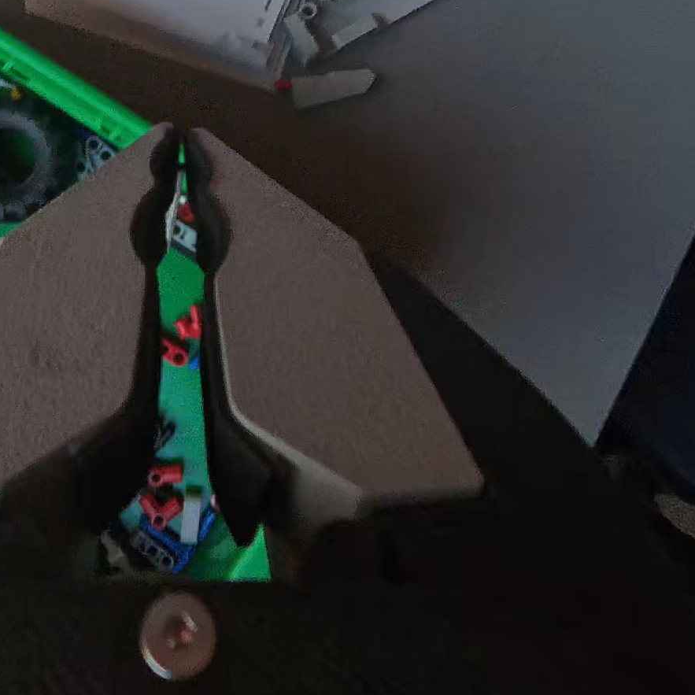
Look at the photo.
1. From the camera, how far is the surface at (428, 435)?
Roughly 7.8 cm.
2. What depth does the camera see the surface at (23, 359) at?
About 7.3 cm.
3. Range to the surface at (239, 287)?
That's 9.0 cm.
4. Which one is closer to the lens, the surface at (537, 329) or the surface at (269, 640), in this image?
Should be the surface at (269, 640).
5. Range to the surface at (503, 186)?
Looks like 31.7 cm.
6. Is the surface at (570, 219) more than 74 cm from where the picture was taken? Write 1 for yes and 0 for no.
0
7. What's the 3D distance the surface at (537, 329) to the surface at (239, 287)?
The distance is about 26.6 cm.
